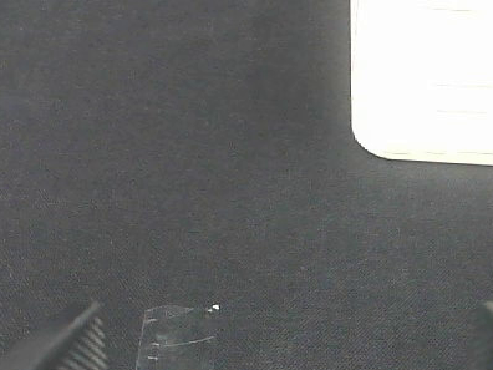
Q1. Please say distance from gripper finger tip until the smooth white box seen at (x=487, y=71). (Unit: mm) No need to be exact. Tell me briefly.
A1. It's 315 mm.

